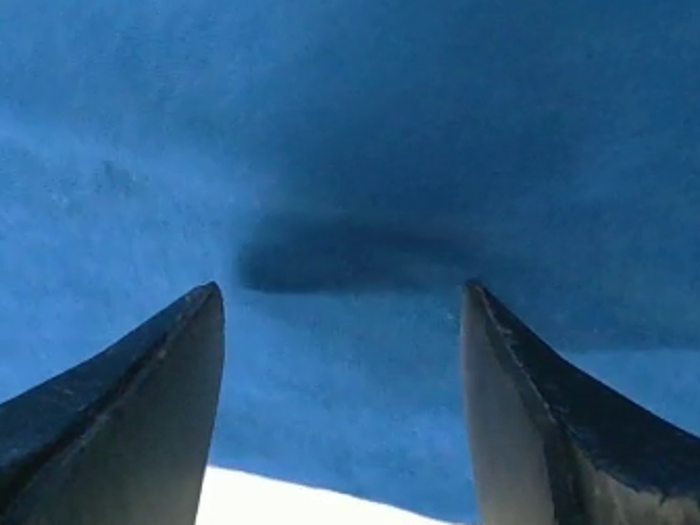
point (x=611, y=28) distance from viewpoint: 10.9 cm
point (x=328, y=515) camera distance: 21.2 cm
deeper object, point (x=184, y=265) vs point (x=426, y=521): Point (x=426, y=521)
